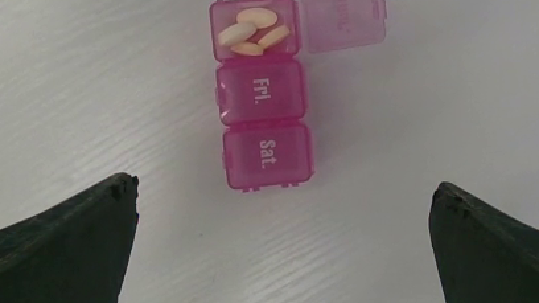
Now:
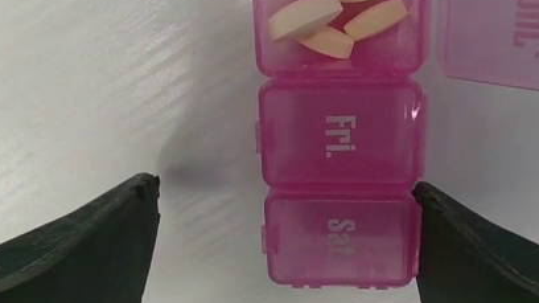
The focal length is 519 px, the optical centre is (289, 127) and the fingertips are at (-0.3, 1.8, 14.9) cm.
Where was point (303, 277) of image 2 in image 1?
[248, 182]
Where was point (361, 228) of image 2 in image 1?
[279, 145]
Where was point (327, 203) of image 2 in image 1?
[258, 132]
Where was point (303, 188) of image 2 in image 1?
[244, 124]
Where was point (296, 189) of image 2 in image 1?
[240, 126]
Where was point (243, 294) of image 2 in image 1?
[191, 220]
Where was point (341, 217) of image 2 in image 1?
[267, 139]
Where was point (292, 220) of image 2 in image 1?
[239, 145]
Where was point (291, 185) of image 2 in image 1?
[237, 124]
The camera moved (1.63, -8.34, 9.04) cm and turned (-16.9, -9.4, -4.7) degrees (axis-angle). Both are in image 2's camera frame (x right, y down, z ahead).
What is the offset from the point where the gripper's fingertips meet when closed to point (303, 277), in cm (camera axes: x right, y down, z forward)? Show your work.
In image 1: (248, 182)
Lens distortion: small
With the camera's turn undone = (248, 182) rotated by (16.9, 9.4, 4.7) degrees = (336, 27)
Disparity in y = 27 - 277 = -250 px
Pixels from centre = 27 - 127 = -100 px
Depth = (focal length * move down - pixels from centre * move ahead) / disparity = (519 * (-8.34) - (-100) * 9.04) / (-250) = (-4328.46 - (-904)) / (-250) = -3424.46 / (-250) = 13.7 cm
Right of the camera = (x - centre x) * depth / focal length = (303 - 289) * 13.7 / 519 = 0.4 cm
Down from the camera = (y - centre y) * depth / focal length = (277 - 127) * 13.7 / 519 = 4.0 cm
From the fingertips = (right, down, depth) - fingertips = (0.4, 4.0, 13.7) - (-0.3, 1.8, 14.9) = (0.7, 2.2, -1.2) cm
Between the fingers? yes
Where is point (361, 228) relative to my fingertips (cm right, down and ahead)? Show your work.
In image 1: (279, 145)
Lens distortion: small
With the camera's turn undone = (279, 145) rotated by (16.9, 9.4, 4.7) degrees = (371, -9)
Disparity in y = -9 - 228 = -237 px
Pixels from centre = -9 - 127 = -136 px
Depth = (focal length * move down - pixels from centre * move ahead) / disparity = (519 * (-8.34) - (-136) * 9.04) / (-237) = (-4328.46 - (-1229.44)) / (-237) = -3099.02 / (-237) = 13.1 cm
Right of the camera = (x - centre x) * depth / focal length = (361 - 289) * 13.1 / 519 = 1.8 cm
Down from the camera = (y - centre y) * depth / focal length = (228 - 127) * 13.1 / 519 = 2.5 cm
From the fingertips = (right, down, depth) - fingertips = (1.8, 2.5, 13.1) - (-0.3, 1.8, 14.9) = (2.1, 0.7, -1.8) cm
Between the fingers? maybe
